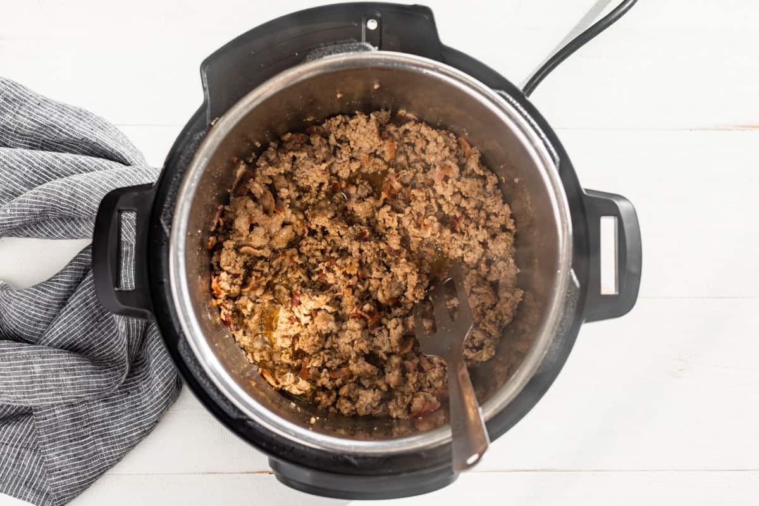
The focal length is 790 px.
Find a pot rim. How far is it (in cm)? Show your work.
Position in the image: (311, 72)
Edge pixels: (208, 372), (527, 117)
Size in pixels = √((527 - 208)² + (372 - 117)²) = 408 px
Actual size ≈ 23.3 cm
Depth = focal length × actual size / size in pixels = 790 × 23.3 / 408 = 45.1 cm
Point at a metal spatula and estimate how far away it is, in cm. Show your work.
Position in the image: (456, 369)
Edge pixels: (441, 280), (471, 467)
Size in pixels = √((471 - 441)² + (467 - 280)²) = 189 px
Actual size ≈ 11.1 cm
Depth = focal length × actual size / size in pixels = 790 × 11.1 / 189 = 46.4 cm
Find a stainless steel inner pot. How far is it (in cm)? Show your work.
Position in the image: (434, 109)
Edge pixels: (182, 327), (543, 145)
Size in pixels = √((543 - 182)² + (327 - 145)²) = 404 px
Actual size ≈ 24.1 cm
Depth = focal length × actual size / size in pixels = 790 × 24.1 / 404 = 47.1 cm
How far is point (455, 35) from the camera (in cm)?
58.9
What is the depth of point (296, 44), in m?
0.462
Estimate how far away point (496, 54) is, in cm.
58.9
